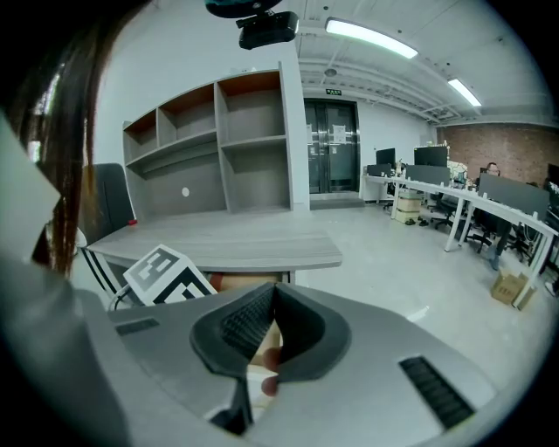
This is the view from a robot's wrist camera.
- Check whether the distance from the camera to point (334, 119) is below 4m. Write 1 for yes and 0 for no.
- 1
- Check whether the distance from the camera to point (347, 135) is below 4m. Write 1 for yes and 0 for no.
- 1
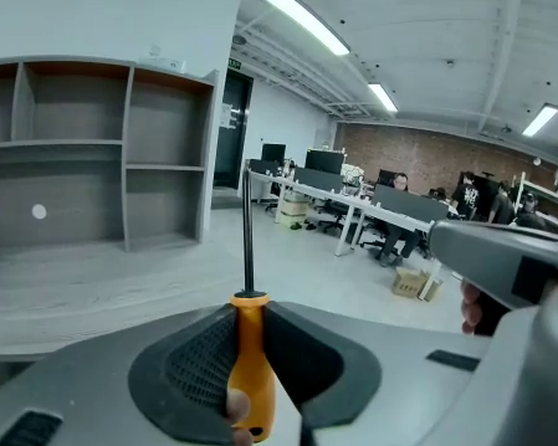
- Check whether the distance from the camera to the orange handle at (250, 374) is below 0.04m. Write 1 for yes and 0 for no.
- 0
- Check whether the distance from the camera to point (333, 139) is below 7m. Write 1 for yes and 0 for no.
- 1
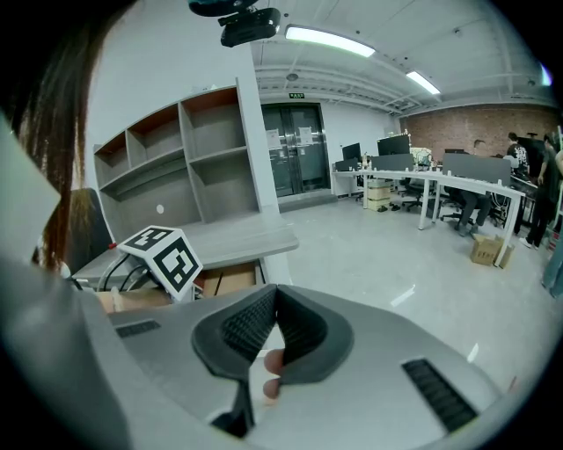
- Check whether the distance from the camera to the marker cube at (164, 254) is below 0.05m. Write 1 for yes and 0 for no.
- 0
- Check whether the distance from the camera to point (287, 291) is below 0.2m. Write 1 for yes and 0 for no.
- 1
